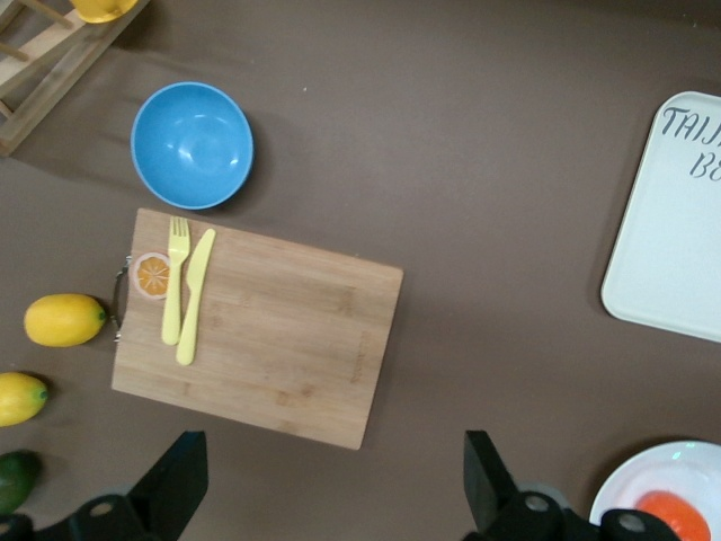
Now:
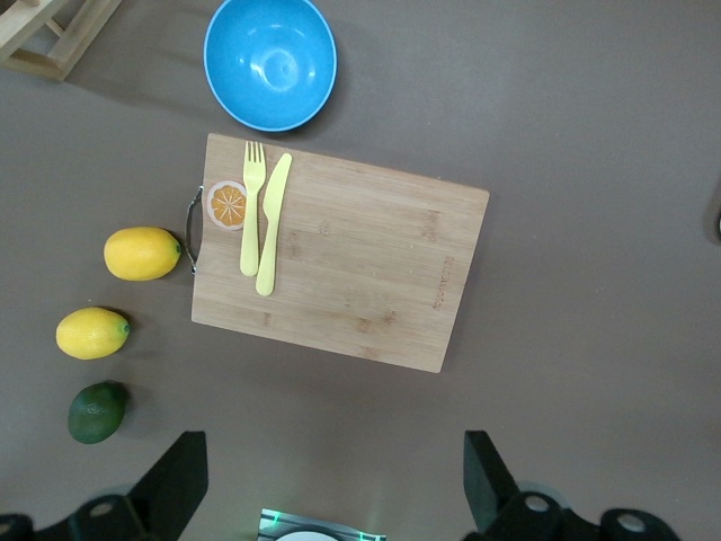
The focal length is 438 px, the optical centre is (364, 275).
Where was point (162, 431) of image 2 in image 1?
[74, 505]
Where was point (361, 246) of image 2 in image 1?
[280, 319]
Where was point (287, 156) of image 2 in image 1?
[211, 231]
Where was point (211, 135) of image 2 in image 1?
[141, 210]
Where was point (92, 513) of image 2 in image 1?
on the gripper
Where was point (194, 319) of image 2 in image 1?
[115, 387]
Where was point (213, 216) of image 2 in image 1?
[138, 286]
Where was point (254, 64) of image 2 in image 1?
[181, 149]
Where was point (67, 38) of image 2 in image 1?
[14, 120]
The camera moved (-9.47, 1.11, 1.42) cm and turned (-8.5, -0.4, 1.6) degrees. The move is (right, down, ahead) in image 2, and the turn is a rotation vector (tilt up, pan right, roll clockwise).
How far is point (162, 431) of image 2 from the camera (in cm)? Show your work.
Match in image 1: (74, 505)
Lens distortion: small
With the camera's turn undone = (74, 505) rotated by (8.5, 0.4, -1.6) degrees = (102, 434)
Disparity in x = 102 - 162 = -60 px
Pixels from centre = 102 - 364 = -262 px
Depth = (focal length × move right - pixels from centre × move ahead) / disparity = (438 × (-9.47) - (-262) × 1.42) / (-60) = (-4147.86 - (-372.04)) / (-60) = -3775.82 / (-60) = 62.9 cm
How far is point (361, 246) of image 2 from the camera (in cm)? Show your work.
Match in image 1: (280, 319)
Lens distortion: small
With the camera's turn undone = (280, 319) rotated by (8.5, 0.4, -1.6) degrees = (284, 256)
Disparity in x = 284 - 361 = -77 px
Pixels from centre = 284 - 364 = -80 px
Depth = (focal length × move right - pixels from centre × move ahead) / disparity = (438 × (-9.47) - (-80) × 1.42) / (-77) = (-4147.86 - (-113.6)) / (-77) = -4034.26 / (-77) = 52.4 cm
